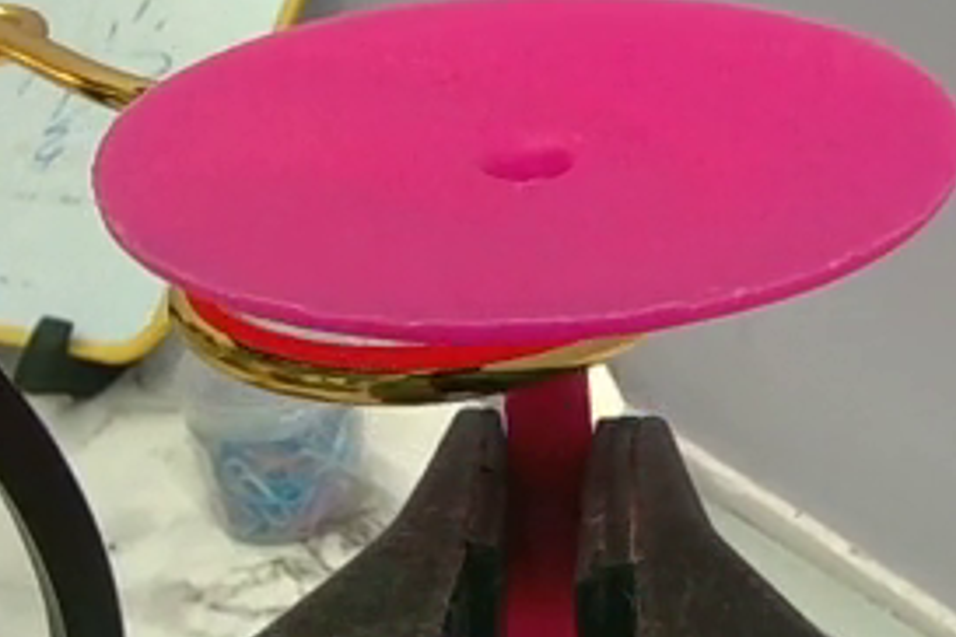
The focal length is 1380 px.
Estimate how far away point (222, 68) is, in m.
0.14
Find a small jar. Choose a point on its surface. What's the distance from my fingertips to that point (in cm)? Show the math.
Where the fingertips would meet: at (563, 438), depth ≈ 14.9 cm
Small jar: at (281, 456), depth ≈ 45.1 cm
Forward = object depth - fingertip depth = 45.1 - 14.9 = 30.2 cm
Right of the fingertips ≈ -10.6 cm
Down from the fingertips ≈ 4.3 cm
Distance = √(forward² + right² + down²) = √(30.2² + (-10.6)² + 4.3²) = 32.3 cm
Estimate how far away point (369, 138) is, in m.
0.13
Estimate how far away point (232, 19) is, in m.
0.58
